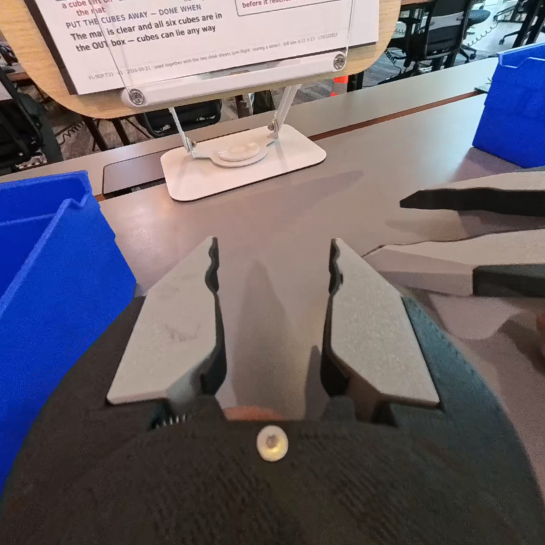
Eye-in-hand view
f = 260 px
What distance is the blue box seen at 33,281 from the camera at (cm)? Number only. 11.6
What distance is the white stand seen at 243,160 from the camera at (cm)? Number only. 36.5
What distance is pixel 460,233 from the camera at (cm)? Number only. 24.4
